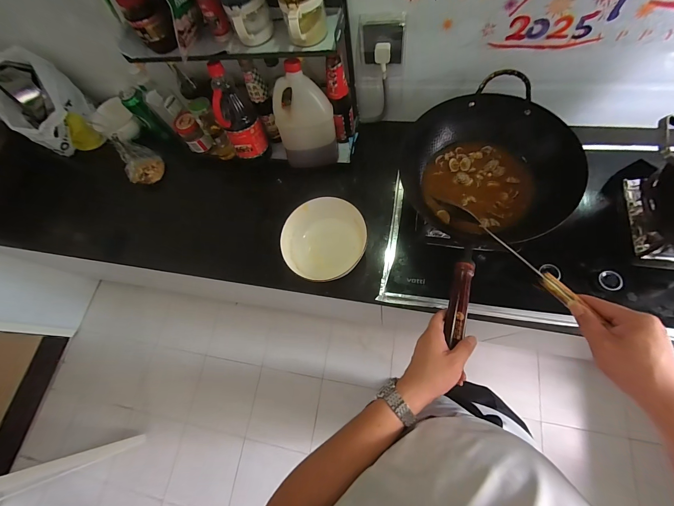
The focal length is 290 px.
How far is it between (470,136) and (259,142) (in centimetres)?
52.1

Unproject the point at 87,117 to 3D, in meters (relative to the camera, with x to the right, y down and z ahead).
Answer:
(-0.796, -0.431, 0.942)

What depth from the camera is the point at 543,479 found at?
0.946 feet

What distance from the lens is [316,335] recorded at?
4.726ft

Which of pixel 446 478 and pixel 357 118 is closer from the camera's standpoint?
pixel 446 478

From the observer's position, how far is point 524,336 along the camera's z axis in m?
1.232

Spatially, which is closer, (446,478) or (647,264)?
(446,478)

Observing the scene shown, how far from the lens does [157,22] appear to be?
0.617 m

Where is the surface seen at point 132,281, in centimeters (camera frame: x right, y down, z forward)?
(-115.1, 16.1, 165.5)

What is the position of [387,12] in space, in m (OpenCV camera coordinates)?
(0.102, -0.483, 0.591)

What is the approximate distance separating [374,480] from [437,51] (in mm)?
777

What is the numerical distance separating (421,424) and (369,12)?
74.2 cm

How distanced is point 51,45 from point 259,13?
744 millimetres

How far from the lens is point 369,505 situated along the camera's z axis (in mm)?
291

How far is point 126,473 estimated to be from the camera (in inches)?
52.56

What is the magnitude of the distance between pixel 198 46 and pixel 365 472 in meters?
0.823

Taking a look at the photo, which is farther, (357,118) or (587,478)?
(587,478)

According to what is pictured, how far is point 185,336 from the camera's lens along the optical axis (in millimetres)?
1526

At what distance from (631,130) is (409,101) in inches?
20.40

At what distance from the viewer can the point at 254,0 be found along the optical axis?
1.844ft

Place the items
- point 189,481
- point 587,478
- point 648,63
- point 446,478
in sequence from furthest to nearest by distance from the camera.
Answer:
point 189,481 → point 587,478 → point 648,63 → point 446,478

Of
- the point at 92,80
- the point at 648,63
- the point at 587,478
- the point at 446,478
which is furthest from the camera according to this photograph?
the point at 587,478

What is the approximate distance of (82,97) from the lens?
0.912 meters
